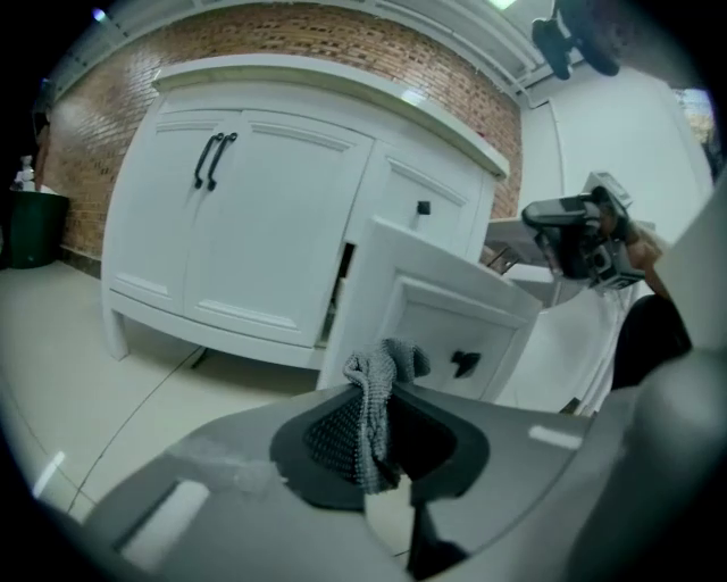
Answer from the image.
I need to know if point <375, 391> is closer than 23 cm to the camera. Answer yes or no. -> Yes.
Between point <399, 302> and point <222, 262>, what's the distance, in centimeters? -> 33.5 cm.
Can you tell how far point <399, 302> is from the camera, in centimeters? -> 12.4 cm.
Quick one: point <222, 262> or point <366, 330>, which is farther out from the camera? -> Point <222, 262>.
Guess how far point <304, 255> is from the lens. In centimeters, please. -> 30.5 cm.
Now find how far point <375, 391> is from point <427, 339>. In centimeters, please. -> 7.8 cm.
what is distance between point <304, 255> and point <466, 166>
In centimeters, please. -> 45.0 cm.
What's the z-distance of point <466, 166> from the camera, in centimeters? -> 34.4 cm.
